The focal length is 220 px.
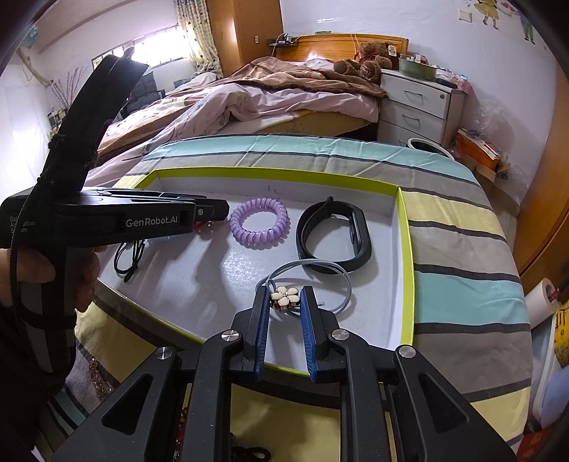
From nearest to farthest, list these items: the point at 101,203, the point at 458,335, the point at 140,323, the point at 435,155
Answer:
1. the point at 101,203
2. the point at 458,335
3. the point at 140,323
4. the point at 435,155

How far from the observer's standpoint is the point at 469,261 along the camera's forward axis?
0.140m

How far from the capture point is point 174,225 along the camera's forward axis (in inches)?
4.27

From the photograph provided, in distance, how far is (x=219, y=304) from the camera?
144 mm

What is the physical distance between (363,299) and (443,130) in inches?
43.63

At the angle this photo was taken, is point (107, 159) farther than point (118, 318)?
Yes

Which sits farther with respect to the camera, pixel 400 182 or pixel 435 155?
pixel 435 155

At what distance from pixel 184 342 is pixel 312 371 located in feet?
0.338

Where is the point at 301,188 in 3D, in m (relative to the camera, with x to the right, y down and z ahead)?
(0.017, -0.046, 0.196)

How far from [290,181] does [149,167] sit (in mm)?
281

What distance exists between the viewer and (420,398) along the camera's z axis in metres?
0.040

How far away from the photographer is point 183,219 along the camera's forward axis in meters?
0.118

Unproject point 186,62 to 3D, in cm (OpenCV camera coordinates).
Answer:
(-121.2, -221.4, 188.1)

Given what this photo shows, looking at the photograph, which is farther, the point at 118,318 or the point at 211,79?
the point at 211,79

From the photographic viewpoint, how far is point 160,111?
1030mm

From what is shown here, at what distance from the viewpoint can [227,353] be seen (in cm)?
6.7

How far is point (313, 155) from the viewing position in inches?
10.59

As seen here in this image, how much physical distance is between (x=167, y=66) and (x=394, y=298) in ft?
10.206

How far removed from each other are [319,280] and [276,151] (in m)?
0.206

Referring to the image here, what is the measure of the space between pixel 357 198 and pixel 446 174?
0.168 m

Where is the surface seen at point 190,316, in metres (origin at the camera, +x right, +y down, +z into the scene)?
(-0.065, 0.055, 0.138)

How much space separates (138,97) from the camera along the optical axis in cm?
171.3

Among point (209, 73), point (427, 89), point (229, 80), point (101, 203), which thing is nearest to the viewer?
point (101, 203)
